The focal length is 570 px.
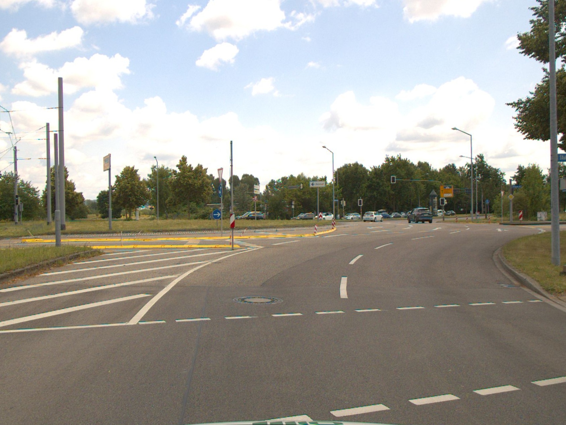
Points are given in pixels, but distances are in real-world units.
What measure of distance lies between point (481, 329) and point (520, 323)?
790 mm

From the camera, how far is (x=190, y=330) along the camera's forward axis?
723 centimetres

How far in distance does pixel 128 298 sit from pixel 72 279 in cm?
286

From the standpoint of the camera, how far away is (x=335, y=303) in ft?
30.5

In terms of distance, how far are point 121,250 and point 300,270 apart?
26.6ft

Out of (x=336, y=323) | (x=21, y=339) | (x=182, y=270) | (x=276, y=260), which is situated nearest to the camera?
(x=21, y=339)

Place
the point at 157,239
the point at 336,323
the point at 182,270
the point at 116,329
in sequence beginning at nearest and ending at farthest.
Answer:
the point at 116,329 < the point at 336,323 < the point at 182,270 < the point at 157,239

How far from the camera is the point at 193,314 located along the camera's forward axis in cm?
813

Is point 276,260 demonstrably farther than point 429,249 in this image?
No

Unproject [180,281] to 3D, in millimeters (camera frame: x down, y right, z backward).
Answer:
(1359, -2127, -11867)

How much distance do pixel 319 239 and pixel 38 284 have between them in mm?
16630

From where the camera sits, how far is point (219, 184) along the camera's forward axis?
27.3 meters

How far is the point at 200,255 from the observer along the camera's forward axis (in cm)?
1802

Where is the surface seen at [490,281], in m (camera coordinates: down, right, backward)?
(1.44, 4.56, -12.70)

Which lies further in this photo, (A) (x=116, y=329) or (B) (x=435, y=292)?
(B) (x=435, y=292)

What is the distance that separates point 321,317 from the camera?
8.02m

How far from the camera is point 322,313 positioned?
8.50 m

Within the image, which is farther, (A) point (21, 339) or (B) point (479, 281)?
(B) point (479, 281)

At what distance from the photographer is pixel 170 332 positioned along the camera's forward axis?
23.5ft

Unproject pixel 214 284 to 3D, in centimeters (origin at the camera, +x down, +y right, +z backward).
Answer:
(138, -137, -1146)

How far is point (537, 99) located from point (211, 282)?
14172mm

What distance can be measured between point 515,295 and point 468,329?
3.67 m

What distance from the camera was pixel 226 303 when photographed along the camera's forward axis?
358 inches
